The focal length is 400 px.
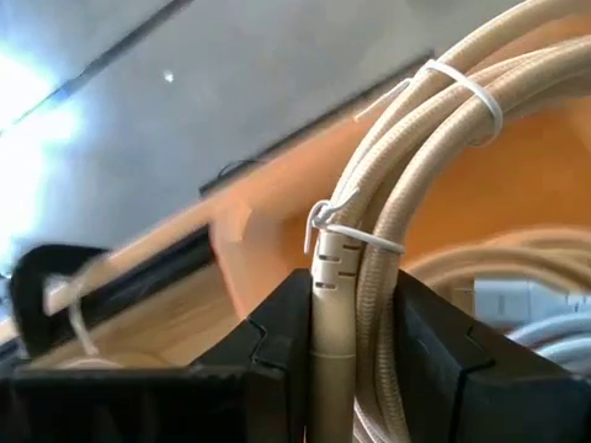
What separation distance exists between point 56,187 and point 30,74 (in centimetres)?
63.6

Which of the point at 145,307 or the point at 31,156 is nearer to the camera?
the point at 145,307

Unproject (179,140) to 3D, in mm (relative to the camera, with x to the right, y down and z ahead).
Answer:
(-424, -295, 1477)

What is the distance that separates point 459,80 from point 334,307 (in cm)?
5.5

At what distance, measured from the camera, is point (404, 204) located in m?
0.084

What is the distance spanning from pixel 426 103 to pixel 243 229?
0.129 metres

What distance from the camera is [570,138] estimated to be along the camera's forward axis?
0.191 meters

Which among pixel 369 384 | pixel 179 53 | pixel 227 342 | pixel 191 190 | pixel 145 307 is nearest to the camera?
pixel 227 342

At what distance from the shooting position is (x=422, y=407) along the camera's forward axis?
0.073m

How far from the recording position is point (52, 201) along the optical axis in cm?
168.3

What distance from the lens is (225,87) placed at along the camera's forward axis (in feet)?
4.719

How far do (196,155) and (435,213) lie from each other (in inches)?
51.75

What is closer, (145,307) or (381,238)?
(381,238)

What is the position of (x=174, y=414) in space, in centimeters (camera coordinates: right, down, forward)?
(-1.1, 1.7, 3.5)

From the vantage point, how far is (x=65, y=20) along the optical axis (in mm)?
1868

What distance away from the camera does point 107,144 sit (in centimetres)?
161.6

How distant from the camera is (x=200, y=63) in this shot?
150.5cm
